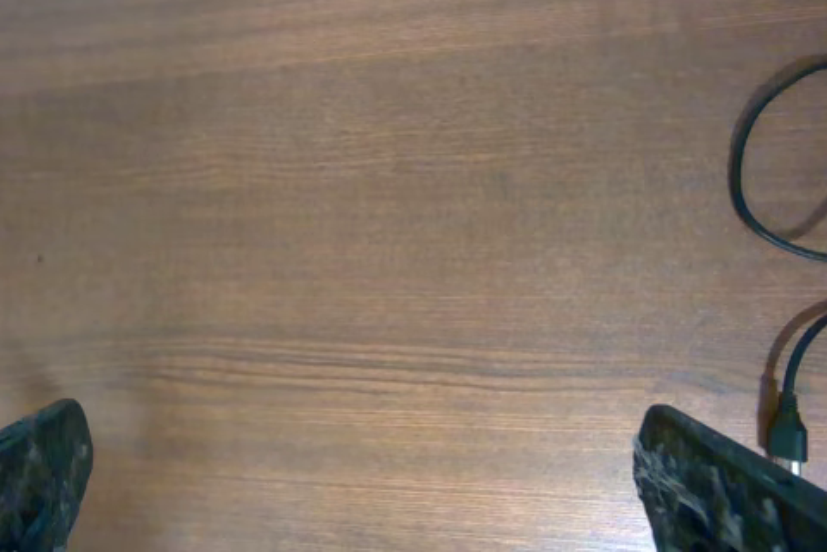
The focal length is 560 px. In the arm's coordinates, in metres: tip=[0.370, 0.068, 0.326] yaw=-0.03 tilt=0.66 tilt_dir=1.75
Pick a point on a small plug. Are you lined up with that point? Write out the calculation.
Small plug: at (788, 437)
Where the gripper would land if lowered vertically: (437, 379)
Gap right in the image ≈ 0.231 m
Gap up in the image ≈ -0.035 m
Image right, in the arm's axes = (cos(yaw), sin(yaw)) = (cos(-0.03), sin(-0.03)) = (1.000, -0.030)
Image up, in the arm's axes = (-sin(yaw), cos(yaw)) = (0.030, 1.000)
Move = gap right × image right + gap up × image up = 0.231 × (1.000, -0.030) + (-0.035) × (0.030, 1.000) = (0.230, -0.042) m
New position = tip + move = (0.370, 0.068) + (0.230, -0.042) = (0.600, 0.026) m
Length of the move = √(0.230² + (-0.042)²) = 0.234 m
Lined up (within 0.02 m)? 0.234 ≥ 0.02, so no
